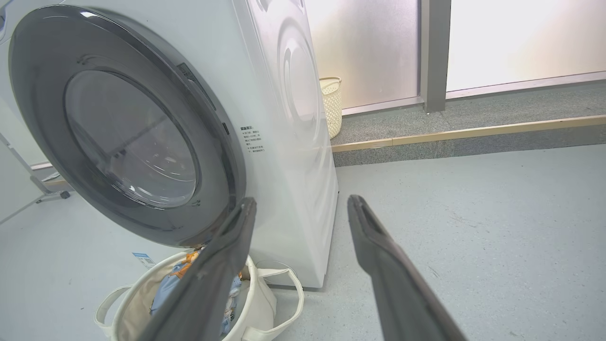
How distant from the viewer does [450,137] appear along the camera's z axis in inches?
37.52

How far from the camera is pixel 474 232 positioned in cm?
65.7

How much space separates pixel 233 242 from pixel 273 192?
36.8cm

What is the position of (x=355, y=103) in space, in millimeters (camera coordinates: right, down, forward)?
(312, -376, 1308)

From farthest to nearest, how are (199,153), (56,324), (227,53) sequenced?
(56,324) → (199,153) → (227,53)

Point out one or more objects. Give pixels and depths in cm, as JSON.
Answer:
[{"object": "woven wicker bin", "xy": [331, 104], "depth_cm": 104.8}]

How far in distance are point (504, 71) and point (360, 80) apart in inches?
27.10

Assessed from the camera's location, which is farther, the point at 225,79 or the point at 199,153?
the point at 199,153

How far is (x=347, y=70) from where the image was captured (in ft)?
3.992

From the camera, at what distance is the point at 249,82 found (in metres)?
0.345

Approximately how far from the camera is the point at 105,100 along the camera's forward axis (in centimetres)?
45.5

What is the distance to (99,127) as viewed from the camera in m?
0.497

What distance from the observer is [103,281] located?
2.906 ft

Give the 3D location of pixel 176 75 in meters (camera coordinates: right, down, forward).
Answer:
(-0.176, -0.136, 0.331)

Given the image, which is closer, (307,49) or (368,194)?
(307,49)

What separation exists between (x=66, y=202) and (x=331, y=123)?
6.760 feet

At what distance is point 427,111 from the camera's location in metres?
1.152

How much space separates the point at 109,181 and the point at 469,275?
2.944ft
